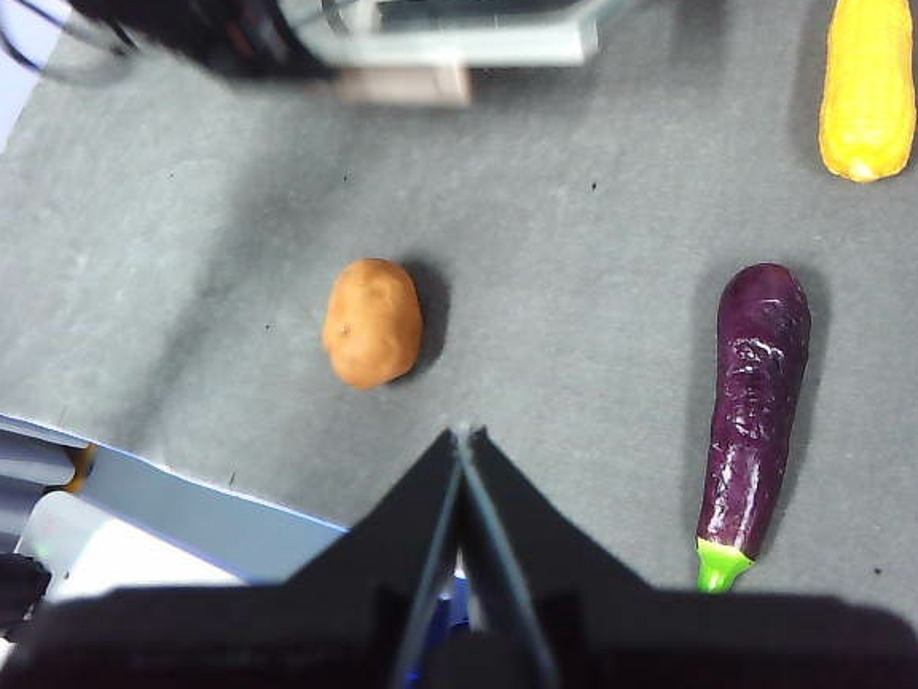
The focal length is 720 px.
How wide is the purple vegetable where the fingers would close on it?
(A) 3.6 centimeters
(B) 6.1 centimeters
(A) 3.6 centimeters
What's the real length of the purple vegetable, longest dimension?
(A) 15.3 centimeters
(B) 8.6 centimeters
(A) 15.3 centimeters
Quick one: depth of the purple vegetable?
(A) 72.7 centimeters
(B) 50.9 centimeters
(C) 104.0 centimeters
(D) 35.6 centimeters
(D) 35.6 centimeters
